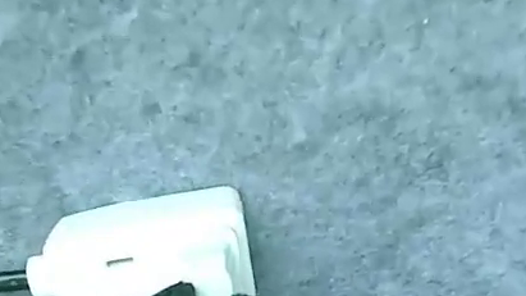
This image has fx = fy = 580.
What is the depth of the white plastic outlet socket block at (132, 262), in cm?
13.6
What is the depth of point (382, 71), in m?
0.137
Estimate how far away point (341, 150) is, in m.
0.146
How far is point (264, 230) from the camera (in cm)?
15.5
